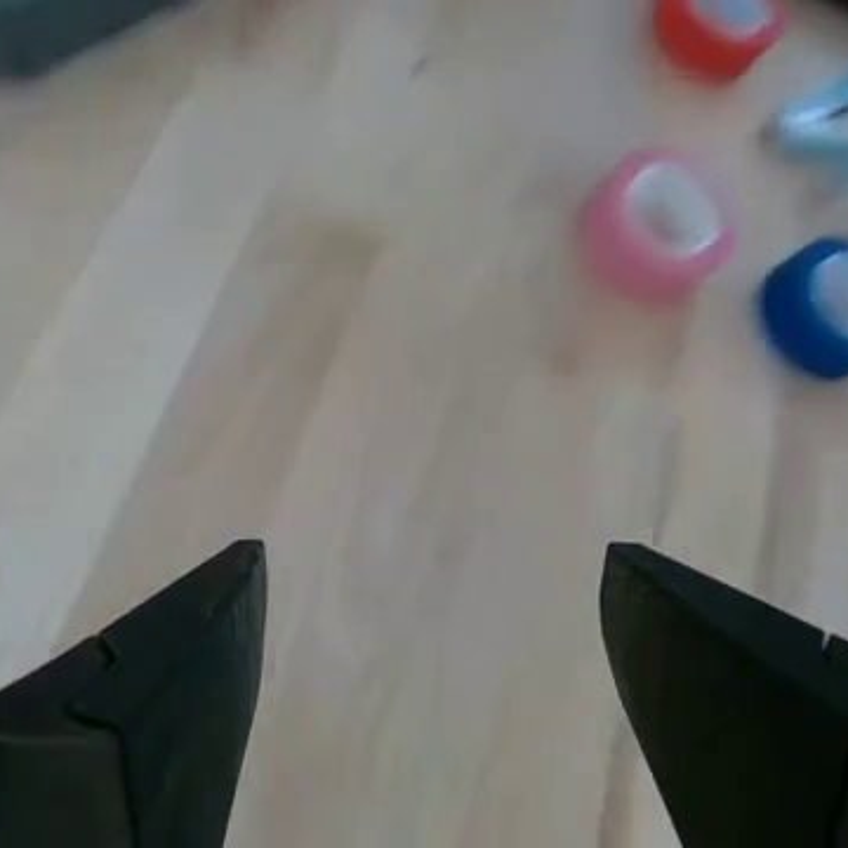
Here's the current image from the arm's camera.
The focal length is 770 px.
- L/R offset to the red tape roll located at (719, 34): right by 165 millimeters
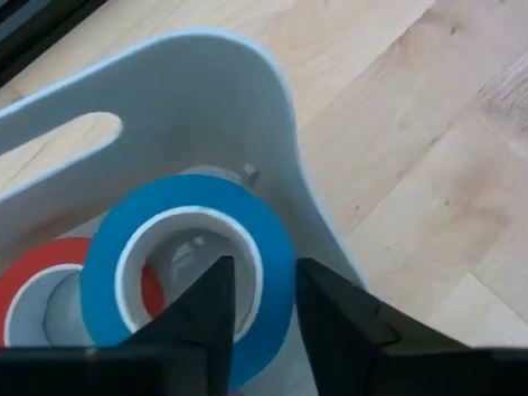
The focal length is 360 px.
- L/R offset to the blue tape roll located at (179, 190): left by 24 millimeters
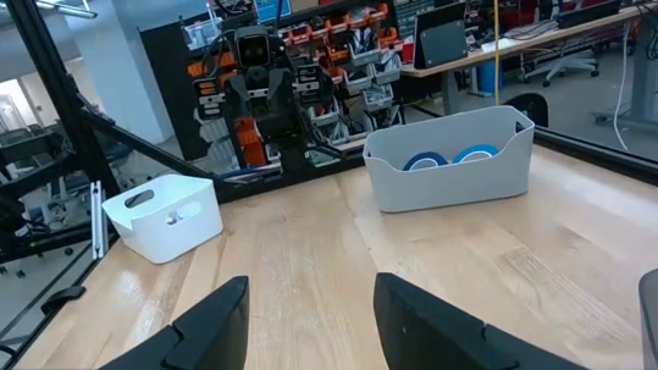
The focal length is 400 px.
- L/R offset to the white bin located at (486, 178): right by 240 millimeters
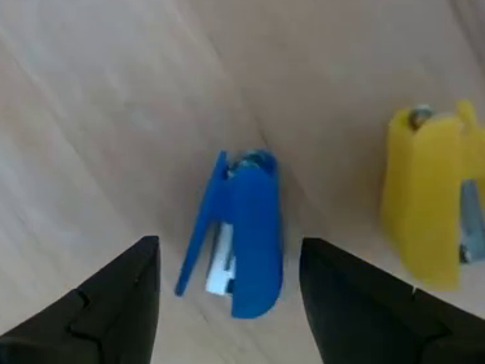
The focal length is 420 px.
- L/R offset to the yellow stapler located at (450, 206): right by 44 millimeters
